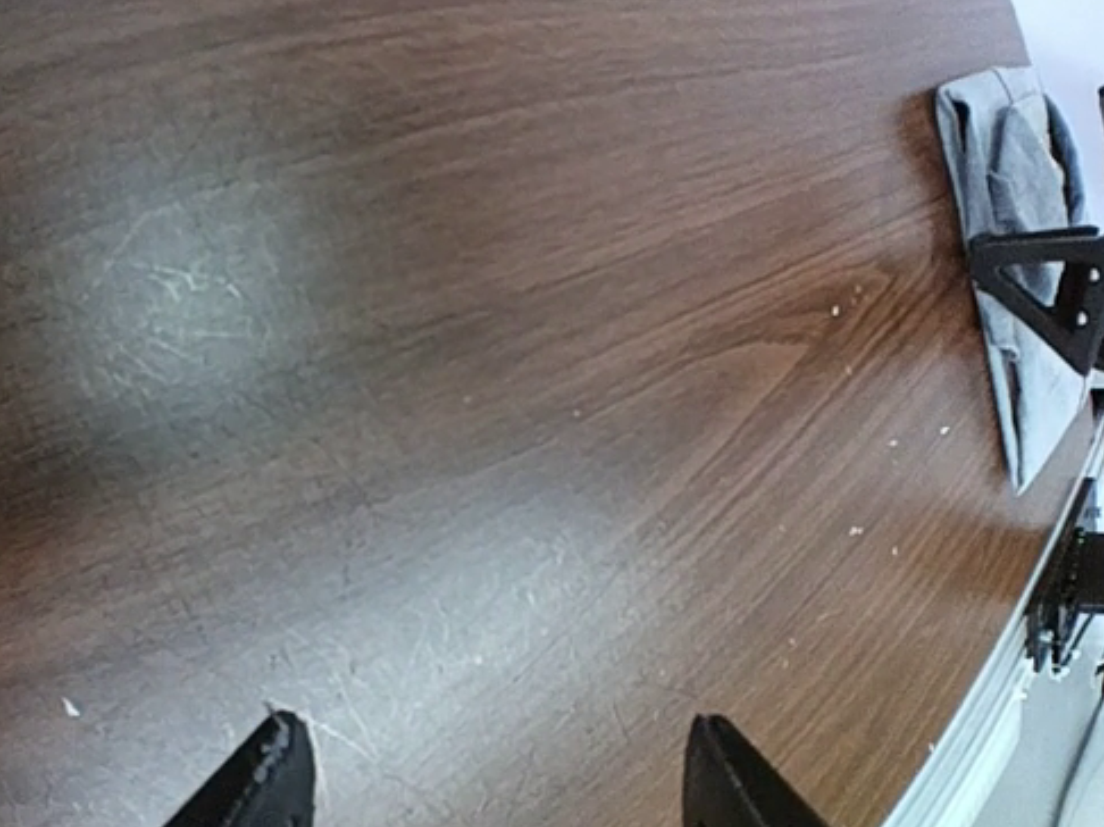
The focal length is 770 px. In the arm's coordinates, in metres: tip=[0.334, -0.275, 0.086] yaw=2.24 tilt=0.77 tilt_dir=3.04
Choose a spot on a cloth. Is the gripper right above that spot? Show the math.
Cloth: at (1012, 166)
Where the gripper would land: (300, 628)
Error right in the picture ≈ 0.385 m
Error up in the picture ≈ 0.190 m
Picture right, in the arm's axes = (cos(yaw), sin(yaw)) = (cos(2.24), sin(2.24)) = (-0.620, 0.784)
Picture up, in the arm's axes = (-sin(yaw), cos(yaw)) = (-0.784, -0.620)
Move = error right · picture right + error up · picture up = 0.385 · (-0.620, 0.784) + 0.190 · (-0.784, -0.620) = (-0.388, 0.184) m
New position = tip + move = (0.334, -0.275) + (-0.388, 0.184) = (-0.054, -0.091) m
Distance to move = √((-0.388)² + 0.184²) = 0.429 m
Lined up (within 0.02 m)? 0.429 ≥ 0.02, so no
